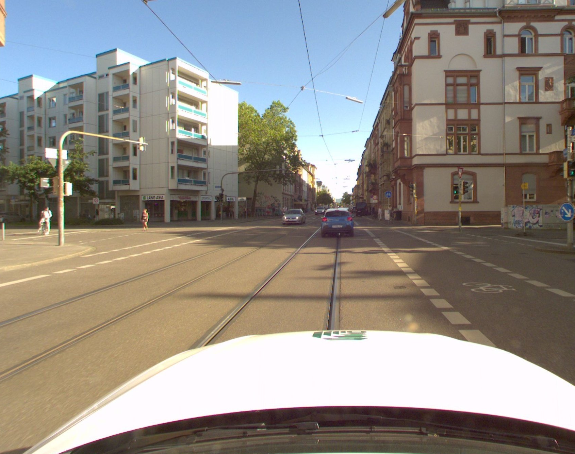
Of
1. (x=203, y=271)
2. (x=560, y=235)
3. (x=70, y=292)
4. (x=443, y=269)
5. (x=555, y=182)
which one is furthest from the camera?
(x=555, y=182)

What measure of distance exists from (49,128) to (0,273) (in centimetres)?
5147

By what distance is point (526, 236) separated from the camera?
16673 mm

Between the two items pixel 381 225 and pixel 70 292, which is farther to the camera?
pixel 381 225

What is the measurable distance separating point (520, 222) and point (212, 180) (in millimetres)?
35916

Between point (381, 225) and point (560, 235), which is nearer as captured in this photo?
point (560, 235)

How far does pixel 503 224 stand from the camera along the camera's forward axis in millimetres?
20851

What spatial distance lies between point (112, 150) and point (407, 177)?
34.8 meters

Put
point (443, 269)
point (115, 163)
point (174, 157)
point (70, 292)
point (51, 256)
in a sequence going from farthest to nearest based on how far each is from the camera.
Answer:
point (115, 163) → point (174, 157) → point (51, 256) → point (443, 269) → point (70, 292)

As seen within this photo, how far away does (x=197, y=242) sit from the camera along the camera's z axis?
16.0 metres

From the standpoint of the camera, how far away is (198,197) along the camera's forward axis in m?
43.2

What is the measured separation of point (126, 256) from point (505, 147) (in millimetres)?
26366

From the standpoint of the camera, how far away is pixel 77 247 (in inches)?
634

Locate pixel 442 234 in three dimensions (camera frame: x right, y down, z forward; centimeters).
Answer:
(882, 43, 1765)

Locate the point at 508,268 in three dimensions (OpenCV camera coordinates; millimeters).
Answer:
(5375, 1016, 7392)

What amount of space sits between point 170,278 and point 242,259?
2.68 m

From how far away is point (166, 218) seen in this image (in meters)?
39.5

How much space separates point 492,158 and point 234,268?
79.1ft

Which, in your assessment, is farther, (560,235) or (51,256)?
(560,235)

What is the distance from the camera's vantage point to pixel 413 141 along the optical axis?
26.0 metres

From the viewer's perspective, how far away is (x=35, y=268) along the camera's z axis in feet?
33.3

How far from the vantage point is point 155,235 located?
68.2 feet

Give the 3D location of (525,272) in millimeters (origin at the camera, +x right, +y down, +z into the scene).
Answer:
(5429, 1033, 6897)
